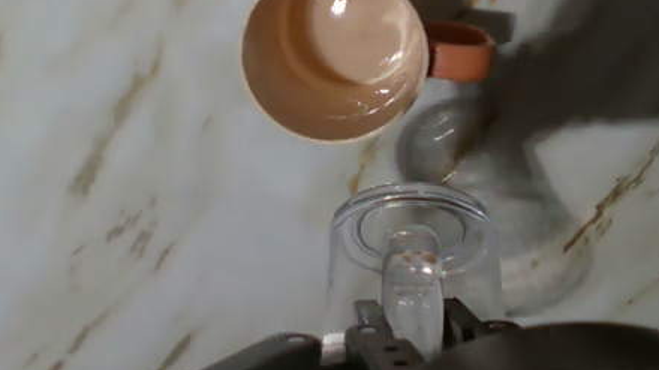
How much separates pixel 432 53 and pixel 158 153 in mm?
213

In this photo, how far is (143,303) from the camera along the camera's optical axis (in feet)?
1.589

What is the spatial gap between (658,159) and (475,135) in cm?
10.1

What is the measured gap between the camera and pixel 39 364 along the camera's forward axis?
520mm

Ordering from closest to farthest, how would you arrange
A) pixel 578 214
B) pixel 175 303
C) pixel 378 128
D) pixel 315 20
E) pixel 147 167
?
pixel 378 128 < pixel 315 20 < pixel 578 214 < pixel 147 167 < pixel 175 303

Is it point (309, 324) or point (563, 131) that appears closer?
point (563, 131)

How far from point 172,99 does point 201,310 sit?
0.507 ft

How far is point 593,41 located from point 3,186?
1.280ft

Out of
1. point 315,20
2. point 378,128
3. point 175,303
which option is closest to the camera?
point 378,128

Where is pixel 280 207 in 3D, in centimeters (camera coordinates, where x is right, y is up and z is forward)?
(-3.2, -1.5, 44.1)

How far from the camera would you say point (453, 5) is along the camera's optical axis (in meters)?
0.377

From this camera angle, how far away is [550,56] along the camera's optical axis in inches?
15.01

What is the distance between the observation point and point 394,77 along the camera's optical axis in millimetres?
382

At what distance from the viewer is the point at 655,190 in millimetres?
403

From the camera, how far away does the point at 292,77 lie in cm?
36.1

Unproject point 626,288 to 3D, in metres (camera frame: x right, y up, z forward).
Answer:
(0.181, -0.063, 0.429)

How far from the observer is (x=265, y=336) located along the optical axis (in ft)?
1.575

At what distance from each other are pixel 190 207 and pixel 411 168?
14.9cm

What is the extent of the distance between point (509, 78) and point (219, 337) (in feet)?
0.874

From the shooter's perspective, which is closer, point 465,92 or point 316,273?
point 465,92

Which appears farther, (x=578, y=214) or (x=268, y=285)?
(x=268, y=285)

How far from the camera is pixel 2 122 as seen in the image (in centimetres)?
44.6

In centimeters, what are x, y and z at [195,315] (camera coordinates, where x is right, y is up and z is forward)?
(-9.5, -9.3, 48.2)
